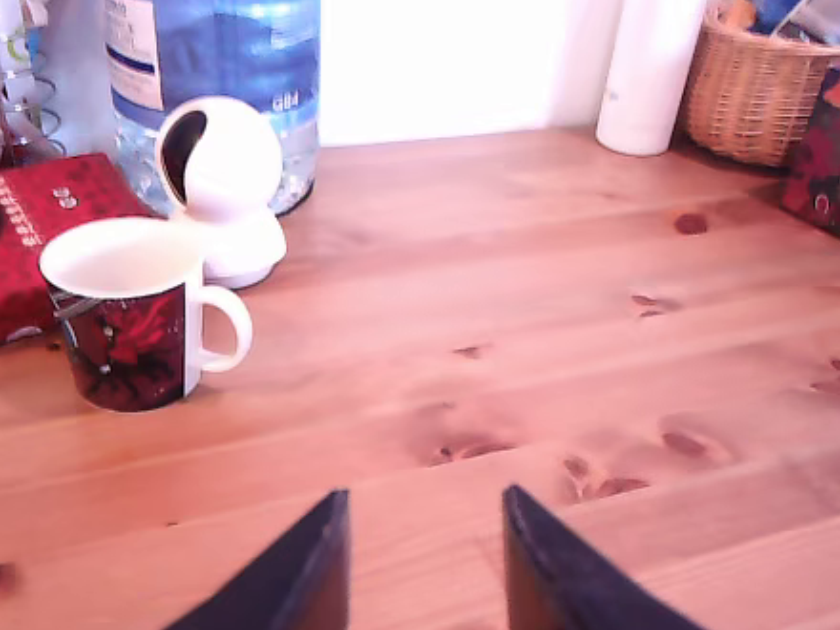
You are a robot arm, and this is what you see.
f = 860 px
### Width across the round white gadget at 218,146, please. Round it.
Roughly 7 centimeters.

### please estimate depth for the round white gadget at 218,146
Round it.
Looks like 51 centimeters.

